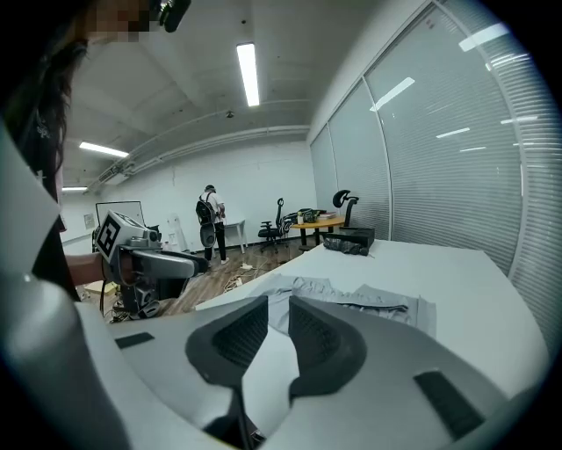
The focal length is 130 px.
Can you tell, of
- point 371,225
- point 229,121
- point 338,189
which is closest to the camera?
point 371,225

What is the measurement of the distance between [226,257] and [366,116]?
322.9 cm

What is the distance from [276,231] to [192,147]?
2712 millimetres

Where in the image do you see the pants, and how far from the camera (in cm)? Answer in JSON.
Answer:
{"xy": [351, 295], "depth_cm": 33.8}

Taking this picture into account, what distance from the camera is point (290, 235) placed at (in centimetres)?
342.7

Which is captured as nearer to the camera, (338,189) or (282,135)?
(338,189)

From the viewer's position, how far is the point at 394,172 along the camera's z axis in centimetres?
94.2

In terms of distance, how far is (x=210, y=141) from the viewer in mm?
2365

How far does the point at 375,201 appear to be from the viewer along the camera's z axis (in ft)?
4.226

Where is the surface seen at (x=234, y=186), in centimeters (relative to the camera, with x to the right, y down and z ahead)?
(-113.6, -101.5, 301.4)

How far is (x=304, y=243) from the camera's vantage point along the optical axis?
1.925 metres

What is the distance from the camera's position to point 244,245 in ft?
10.812

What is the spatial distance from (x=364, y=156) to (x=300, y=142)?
7.088 ft

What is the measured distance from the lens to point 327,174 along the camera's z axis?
7.570 ft

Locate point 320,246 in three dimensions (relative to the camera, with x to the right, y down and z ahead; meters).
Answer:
(0.239, 0.111, 0.811)

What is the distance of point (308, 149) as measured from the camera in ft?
9.771

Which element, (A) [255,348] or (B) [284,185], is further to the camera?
(B) [284,185]

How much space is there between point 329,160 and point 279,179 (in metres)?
1.305
